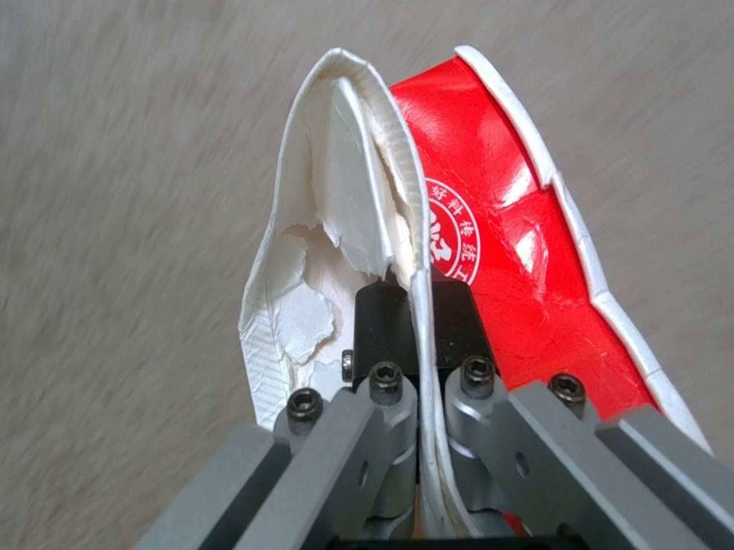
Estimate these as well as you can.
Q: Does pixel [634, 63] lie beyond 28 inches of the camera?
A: no
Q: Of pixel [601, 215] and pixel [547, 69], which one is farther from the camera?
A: pixel [547, 69]
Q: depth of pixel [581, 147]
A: 10.4 inches
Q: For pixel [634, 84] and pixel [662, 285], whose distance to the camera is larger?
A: pixel [634, 84]
